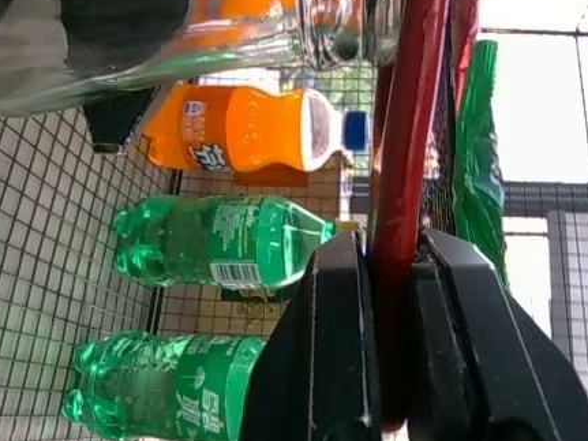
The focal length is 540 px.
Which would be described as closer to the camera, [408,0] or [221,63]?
[408,0]

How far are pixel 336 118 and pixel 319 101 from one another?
0.055 ft

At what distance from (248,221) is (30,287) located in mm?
125

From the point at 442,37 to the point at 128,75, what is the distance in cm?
5.9

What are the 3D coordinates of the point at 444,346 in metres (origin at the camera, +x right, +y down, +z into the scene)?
(0.018, 0.015, 0.065)

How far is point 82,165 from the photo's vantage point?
12.45 inches

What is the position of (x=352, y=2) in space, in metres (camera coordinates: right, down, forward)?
(0.010, -0.037, 0.089)

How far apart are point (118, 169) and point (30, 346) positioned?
0.398 ft

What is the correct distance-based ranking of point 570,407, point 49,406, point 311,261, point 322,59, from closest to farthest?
point 570,407 → point 311,261 → point 322,59 → point 49,406

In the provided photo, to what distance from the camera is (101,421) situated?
32.0cm

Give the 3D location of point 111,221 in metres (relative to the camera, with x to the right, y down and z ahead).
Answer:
(-0.116, 0.000, 0.352)

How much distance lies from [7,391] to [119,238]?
0.120 metres

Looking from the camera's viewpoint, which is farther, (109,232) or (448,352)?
(109,232)

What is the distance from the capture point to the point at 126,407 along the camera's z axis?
314 mm

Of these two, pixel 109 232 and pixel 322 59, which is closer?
pixel 322 59

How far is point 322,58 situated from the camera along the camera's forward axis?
0.335ft

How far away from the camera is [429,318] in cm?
6.9

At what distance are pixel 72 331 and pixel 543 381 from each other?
30.3cm

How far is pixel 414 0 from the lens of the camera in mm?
74

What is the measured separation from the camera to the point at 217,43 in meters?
0.100

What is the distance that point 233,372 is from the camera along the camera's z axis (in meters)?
0.301

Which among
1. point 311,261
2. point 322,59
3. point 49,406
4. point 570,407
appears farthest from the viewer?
point 49,406

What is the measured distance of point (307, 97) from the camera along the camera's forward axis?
381 millimetres
